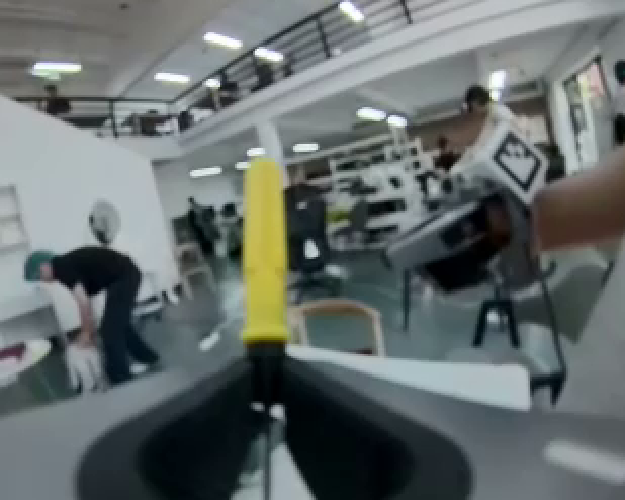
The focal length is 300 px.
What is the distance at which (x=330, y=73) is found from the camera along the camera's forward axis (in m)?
3.64

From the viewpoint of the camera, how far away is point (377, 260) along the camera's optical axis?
396.2 cm

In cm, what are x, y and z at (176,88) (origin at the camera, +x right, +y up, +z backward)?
(-405.1, 492.5, -785.2)

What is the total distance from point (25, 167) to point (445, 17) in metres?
4.95

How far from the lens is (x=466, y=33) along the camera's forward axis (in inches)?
108.52

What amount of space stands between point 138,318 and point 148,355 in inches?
55.09

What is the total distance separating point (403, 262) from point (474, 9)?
380.8 centimetres

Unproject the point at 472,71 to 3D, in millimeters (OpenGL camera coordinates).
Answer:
(2799, 2891, -4438)

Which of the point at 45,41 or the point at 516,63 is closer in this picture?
the point at 516,63

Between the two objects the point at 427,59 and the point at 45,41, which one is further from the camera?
the point at 45,41

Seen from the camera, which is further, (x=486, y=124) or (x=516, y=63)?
(x=516, y=63)

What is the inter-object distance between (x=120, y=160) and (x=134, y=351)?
267.1 cm

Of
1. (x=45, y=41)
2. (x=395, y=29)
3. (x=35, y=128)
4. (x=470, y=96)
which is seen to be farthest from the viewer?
(x=45, y=41)

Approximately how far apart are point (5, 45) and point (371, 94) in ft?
26.29

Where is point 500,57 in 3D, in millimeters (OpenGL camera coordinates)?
(2858, 2679, -3674)

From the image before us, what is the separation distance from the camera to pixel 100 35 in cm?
506.3

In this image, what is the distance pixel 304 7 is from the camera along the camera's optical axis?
18.677ft

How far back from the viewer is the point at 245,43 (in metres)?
6.76

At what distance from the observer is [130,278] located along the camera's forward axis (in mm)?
1861

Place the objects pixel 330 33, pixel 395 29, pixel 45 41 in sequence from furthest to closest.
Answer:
pixel 45 41 > pixel 330 33 > pixel 395 29

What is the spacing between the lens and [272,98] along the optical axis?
4163 millimetres

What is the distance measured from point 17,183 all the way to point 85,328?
2086 mm

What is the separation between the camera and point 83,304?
165.6 cm
